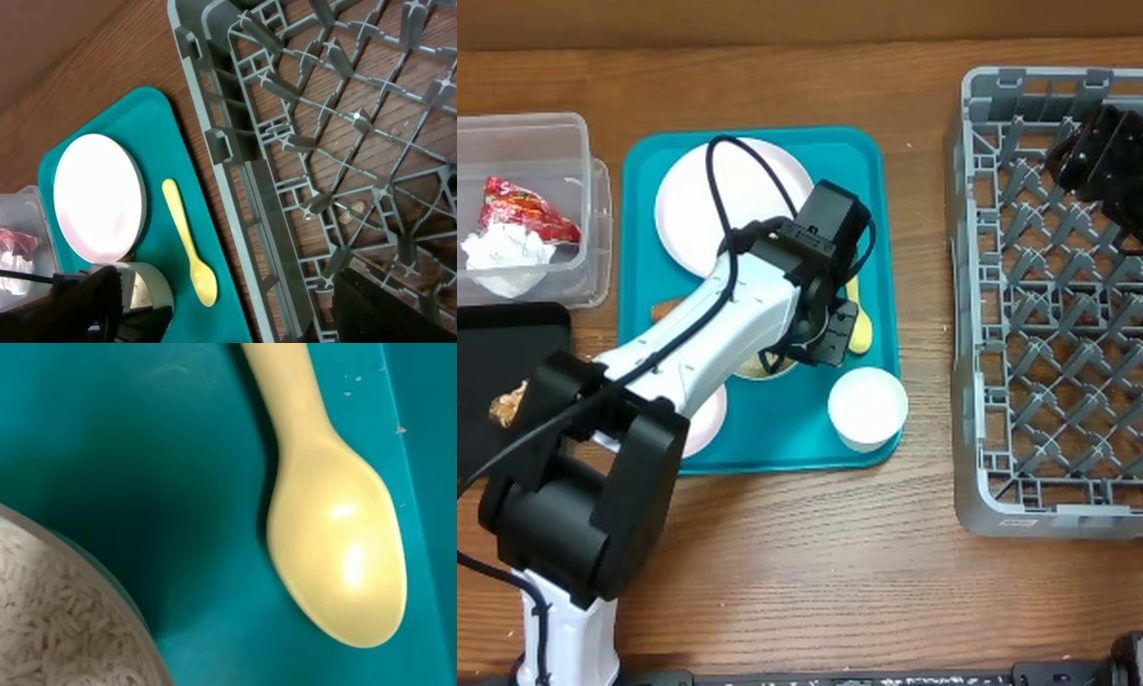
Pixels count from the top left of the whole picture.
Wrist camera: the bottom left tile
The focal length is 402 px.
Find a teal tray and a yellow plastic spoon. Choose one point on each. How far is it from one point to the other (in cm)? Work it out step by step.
Teal tray: at (151, 467), depth ≈ 10.3 cm
Yellow plastic spoon: at (334, 539), depth ≈ 9.9 cm
Gap across the image ≈ 4.9 cm
Depth gap = 10.3 - 9.9 = 0.4 cm
Total distance = sqrt(gap across the image^2 + depth gap^2) = sqrt(4.9^2 + 0.4^2) = 4.9 cm
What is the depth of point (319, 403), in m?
0.091
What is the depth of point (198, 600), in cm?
11.3
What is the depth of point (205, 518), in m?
0.107
